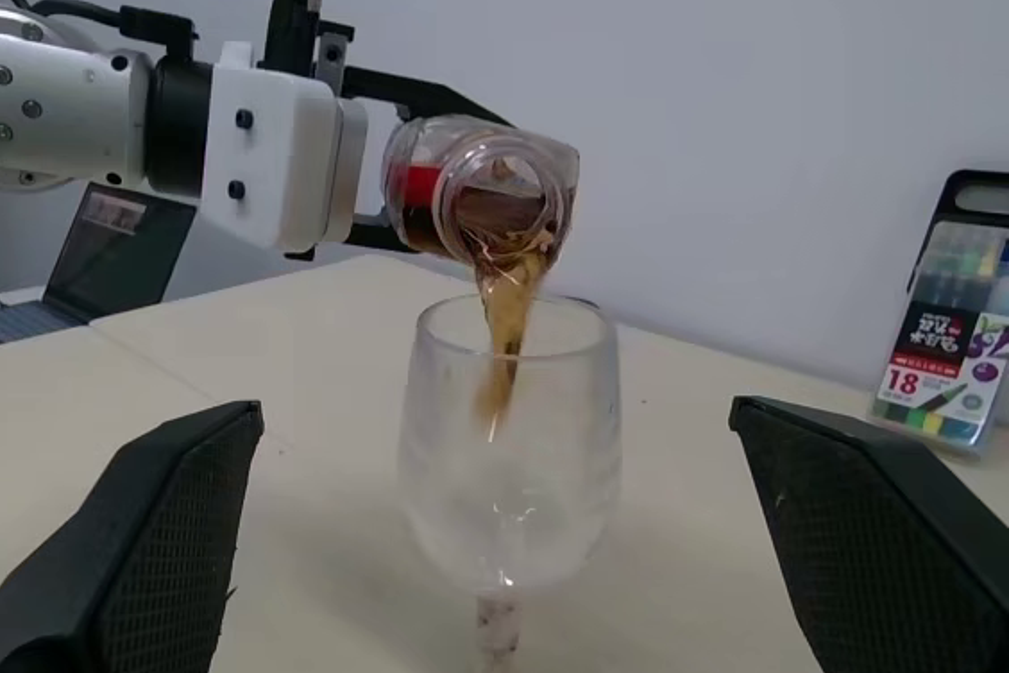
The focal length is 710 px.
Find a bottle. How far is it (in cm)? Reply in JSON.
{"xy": [473, 192], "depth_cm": 21.4}
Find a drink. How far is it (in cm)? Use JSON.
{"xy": [498, 312], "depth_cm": 21.5}
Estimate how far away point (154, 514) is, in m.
0.068
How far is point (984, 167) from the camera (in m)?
0.499
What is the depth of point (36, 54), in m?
0.224
